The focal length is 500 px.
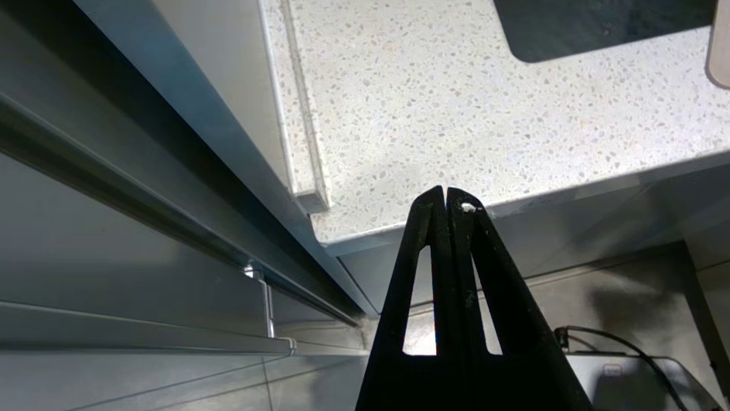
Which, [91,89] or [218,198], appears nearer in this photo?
[91,89]

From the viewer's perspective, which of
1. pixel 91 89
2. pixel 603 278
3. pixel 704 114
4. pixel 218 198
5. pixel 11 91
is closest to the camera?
pixel 11 91

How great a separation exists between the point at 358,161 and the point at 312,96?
0.204ft

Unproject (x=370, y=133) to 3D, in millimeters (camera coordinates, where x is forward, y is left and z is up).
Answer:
(362, -5, 51)

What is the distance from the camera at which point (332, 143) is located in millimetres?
363

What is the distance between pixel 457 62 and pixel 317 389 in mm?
994

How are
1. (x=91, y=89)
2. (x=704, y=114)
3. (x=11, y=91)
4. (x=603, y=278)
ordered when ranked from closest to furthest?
(x=11, y=91) → (x=91, y=89) → (x=704, y=114) → (x=603, y=278)

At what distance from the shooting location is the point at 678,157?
0.337 metres

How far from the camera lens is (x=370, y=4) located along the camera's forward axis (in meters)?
0.394

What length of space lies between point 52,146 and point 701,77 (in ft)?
1.317

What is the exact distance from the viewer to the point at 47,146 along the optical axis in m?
0.165

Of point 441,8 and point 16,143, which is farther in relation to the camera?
point 441,8

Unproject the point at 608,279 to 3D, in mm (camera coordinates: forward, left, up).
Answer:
(1176, -601, -182)

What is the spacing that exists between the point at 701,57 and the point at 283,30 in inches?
12.09

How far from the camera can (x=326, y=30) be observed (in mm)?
391

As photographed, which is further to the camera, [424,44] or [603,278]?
[603,278]

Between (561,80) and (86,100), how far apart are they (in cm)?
30.6

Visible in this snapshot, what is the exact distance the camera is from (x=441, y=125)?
35.9 centimetres

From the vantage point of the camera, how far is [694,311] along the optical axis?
1119 mm

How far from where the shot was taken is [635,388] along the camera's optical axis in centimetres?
87.2

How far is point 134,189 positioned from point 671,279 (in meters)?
1.283

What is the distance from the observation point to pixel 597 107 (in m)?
0.352

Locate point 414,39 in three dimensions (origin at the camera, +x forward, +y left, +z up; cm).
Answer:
(38.2, -3.9, 12.6)
